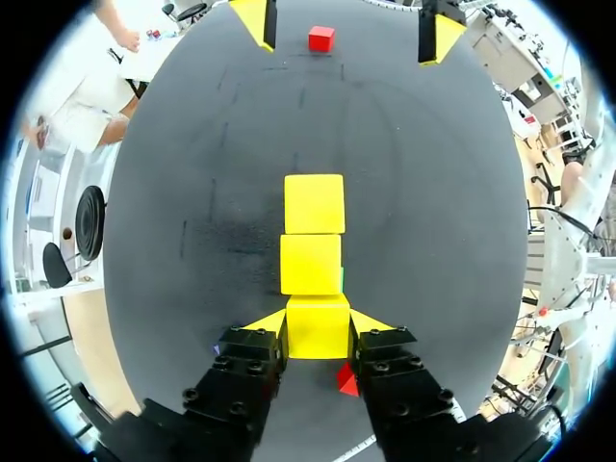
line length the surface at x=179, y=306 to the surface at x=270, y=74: 31 cm
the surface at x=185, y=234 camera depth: 19 cm
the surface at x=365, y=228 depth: 19 cm
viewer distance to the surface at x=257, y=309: 19 cm
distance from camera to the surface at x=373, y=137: 20 cm
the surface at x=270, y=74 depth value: 20 cm
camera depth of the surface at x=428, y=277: 19 cm
